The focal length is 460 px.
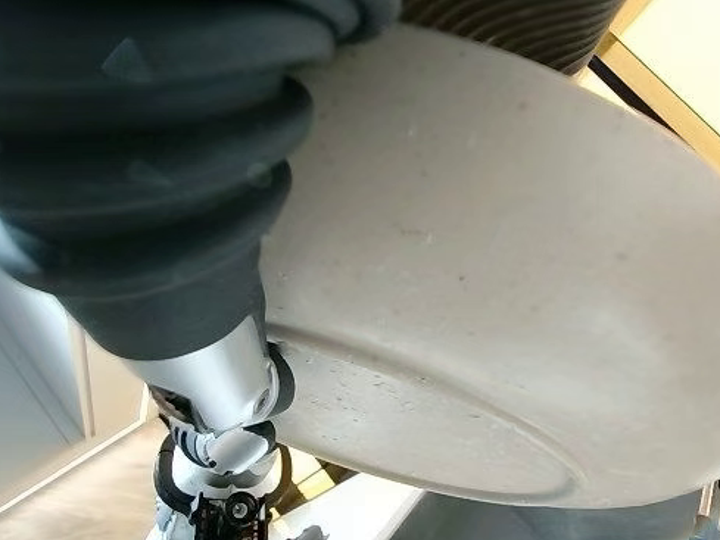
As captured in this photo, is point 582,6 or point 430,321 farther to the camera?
point 430,321

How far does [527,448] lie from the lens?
16.5 centimetres

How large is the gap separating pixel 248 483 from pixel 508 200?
277 millimetres

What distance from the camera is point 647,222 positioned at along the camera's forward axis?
0.10m

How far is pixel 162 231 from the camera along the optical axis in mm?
68

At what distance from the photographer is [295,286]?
0.12 m

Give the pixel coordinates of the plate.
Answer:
(536, 309)

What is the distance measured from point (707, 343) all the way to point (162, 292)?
125mm

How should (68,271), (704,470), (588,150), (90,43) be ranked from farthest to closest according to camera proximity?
1. (704,470)
2. (588,150)
3. (68,271)
4. (90,43)

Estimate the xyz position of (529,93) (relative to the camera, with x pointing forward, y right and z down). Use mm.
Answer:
(86, 30, -31)

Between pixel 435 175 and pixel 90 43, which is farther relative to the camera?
pixel 435 175

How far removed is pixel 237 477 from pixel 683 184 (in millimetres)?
291

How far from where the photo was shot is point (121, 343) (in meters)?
0.09

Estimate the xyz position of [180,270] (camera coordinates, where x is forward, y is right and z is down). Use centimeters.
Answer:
(7.0, -2.7, 0.0)

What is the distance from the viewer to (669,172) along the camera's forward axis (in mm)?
92

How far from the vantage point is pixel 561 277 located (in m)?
0.11

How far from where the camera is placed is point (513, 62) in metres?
0.08

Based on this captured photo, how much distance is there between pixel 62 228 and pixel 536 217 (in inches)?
3.49
